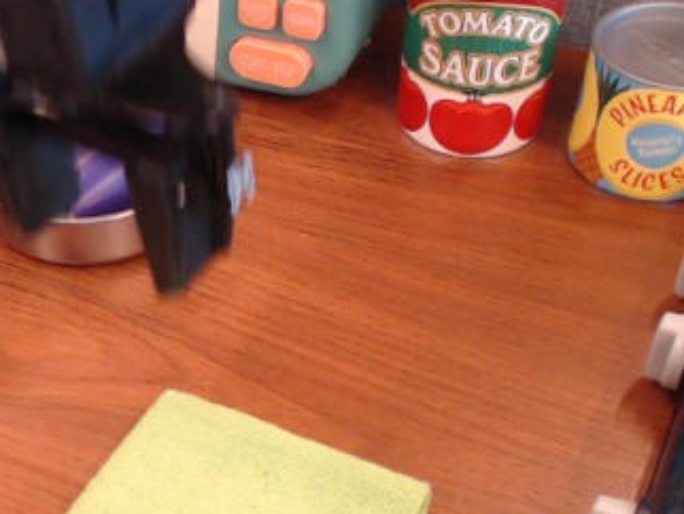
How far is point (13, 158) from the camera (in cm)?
36.9
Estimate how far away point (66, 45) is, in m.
0.313
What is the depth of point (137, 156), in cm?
33.7
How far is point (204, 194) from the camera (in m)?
0.330
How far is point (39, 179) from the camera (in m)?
0.381
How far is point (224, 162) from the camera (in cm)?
32.2
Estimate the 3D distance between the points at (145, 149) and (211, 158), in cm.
2.1
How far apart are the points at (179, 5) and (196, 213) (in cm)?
5.5
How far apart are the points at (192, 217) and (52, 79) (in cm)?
5.0
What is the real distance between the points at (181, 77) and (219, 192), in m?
0.030
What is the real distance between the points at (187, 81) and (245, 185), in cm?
3.0
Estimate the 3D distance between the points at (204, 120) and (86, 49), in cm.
3.5
